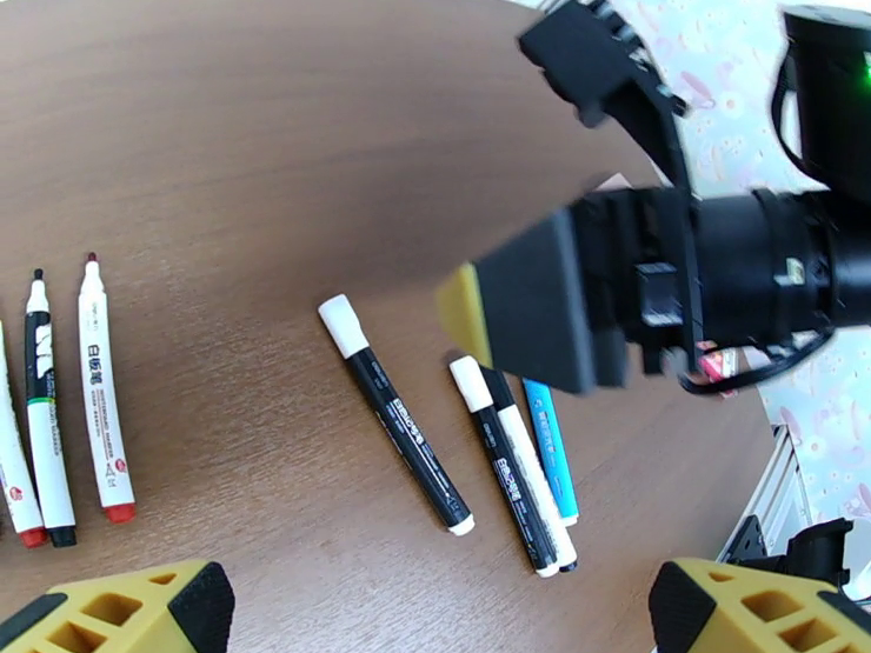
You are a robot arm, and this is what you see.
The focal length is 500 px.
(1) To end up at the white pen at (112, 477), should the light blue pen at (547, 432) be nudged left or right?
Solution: left
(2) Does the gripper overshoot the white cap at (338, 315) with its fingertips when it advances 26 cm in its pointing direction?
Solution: yes
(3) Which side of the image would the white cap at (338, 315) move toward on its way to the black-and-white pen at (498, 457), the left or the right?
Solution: right
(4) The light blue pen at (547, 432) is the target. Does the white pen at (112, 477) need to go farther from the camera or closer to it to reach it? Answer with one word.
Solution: farther
